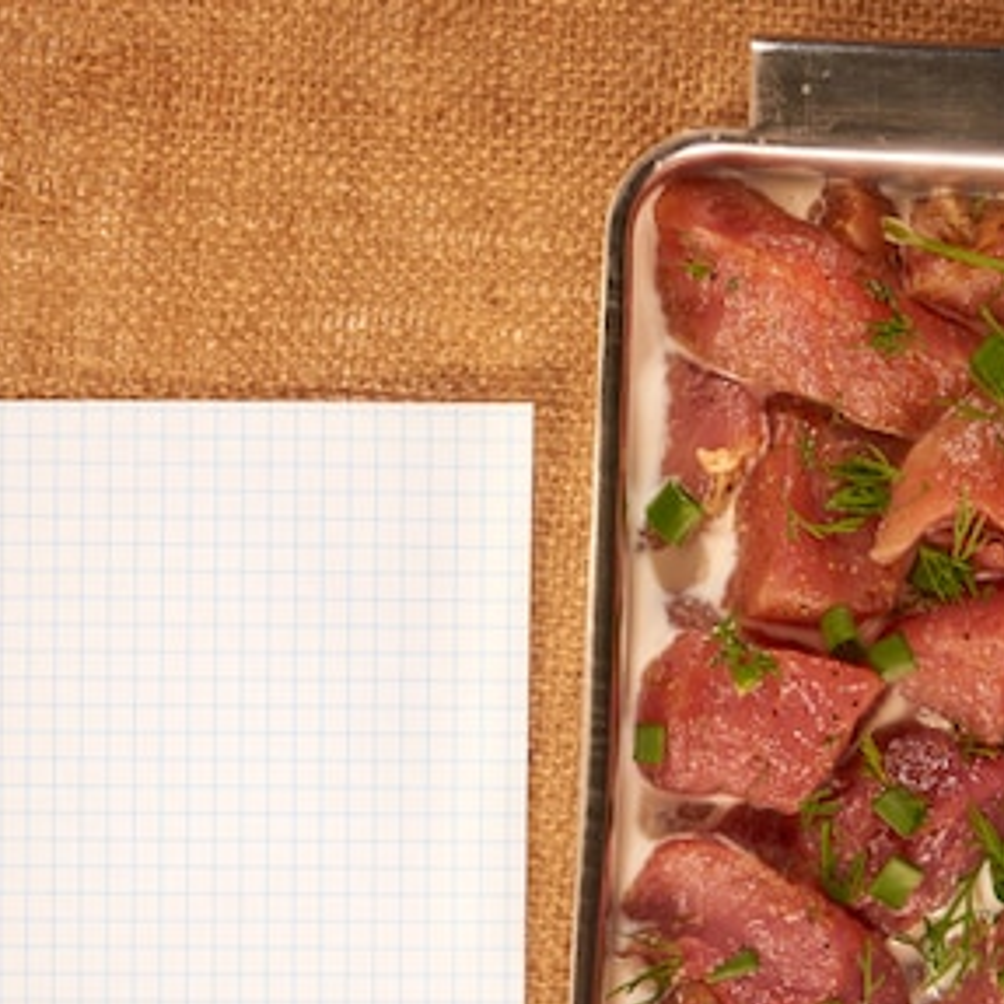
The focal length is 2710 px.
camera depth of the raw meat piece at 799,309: 0.486 metres
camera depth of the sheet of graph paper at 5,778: 0.524 metres
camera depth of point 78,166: 0.516 metres
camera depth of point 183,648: 0.521 metres
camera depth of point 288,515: 0.519 metres
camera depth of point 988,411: 0.487 metres
